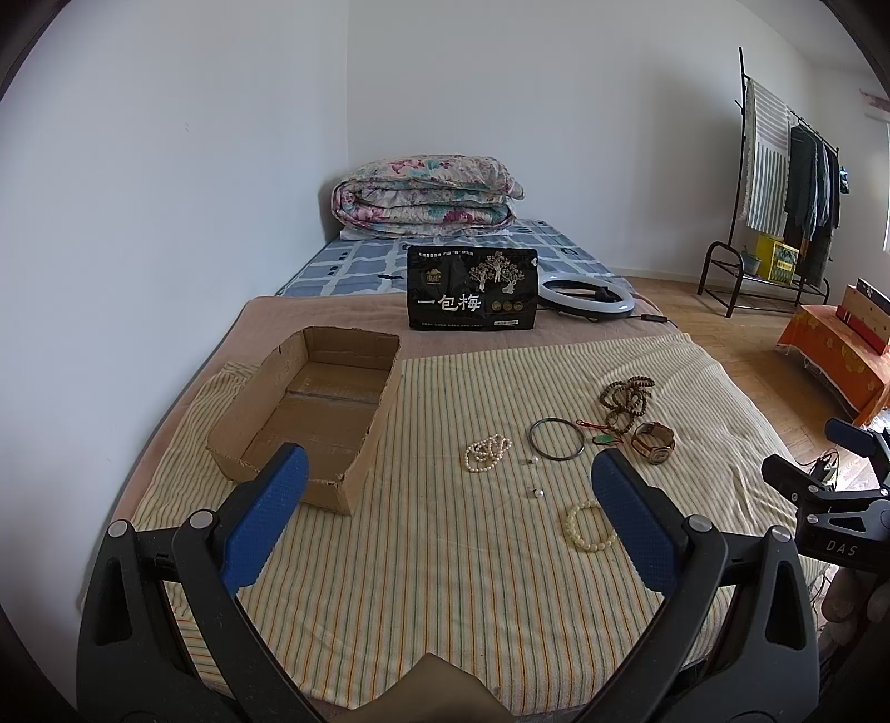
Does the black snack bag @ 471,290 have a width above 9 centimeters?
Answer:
yes
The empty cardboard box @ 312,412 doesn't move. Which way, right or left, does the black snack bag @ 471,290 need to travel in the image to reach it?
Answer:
left
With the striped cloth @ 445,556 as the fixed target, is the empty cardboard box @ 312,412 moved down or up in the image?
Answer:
down
